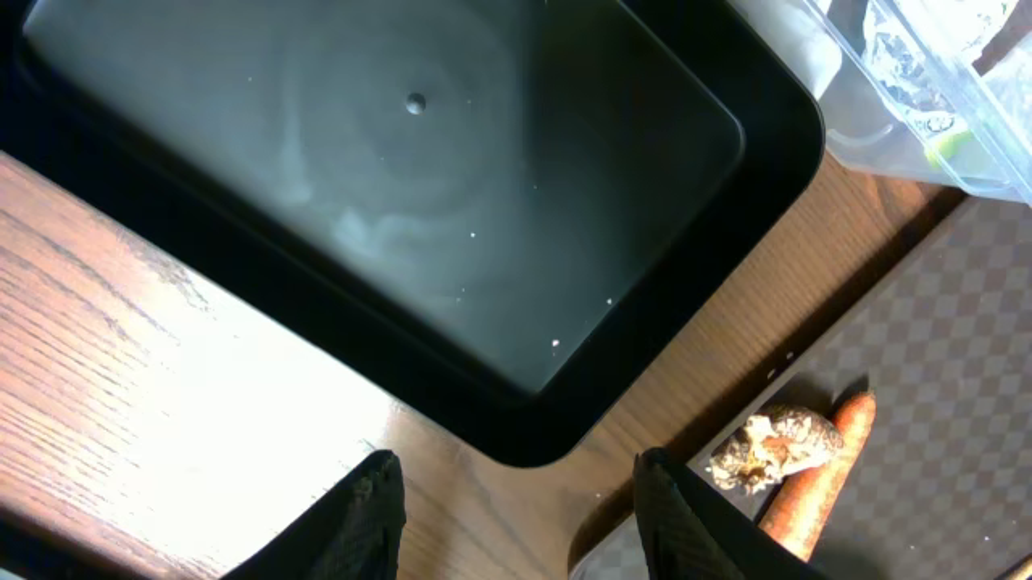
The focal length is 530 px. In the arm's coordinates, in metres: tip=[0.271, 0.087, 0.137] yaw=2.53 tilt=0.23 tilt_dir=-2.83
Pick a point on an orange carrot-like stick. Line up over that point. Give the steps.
Orange carrot-like stick: at (794, 521)
Spot straight below the gripper: (471, 278)
Offset right in the image: about 0.167 m
Offset up in the image: about -0.131 m
Image right, in the arm's axes = (cos(yaw), sin(yaw)) = (cos(2.53), sin(2.53)) = (-0.819, 0.574)
Image up, in the arm's axes = (-sin(yaw), cos(yaw)) = (-0.574, -0.819)
Move = offset right * image right + offset up * image up = 0.167 * (-0.819, 0.574) + (-0.131) * (-0.574, -0.819) = (-0.062, 0.203) m
New position = tip + move = (0.271, 0.087) + (-0.062, 0.203) = (0.209, 0.290) m
Distance to move = sqrt((-0.062)^2 + 0.203^2) = 0.212 m
Lined up before the move (within 0.02 m)? 0.212 >= 0.02, so no
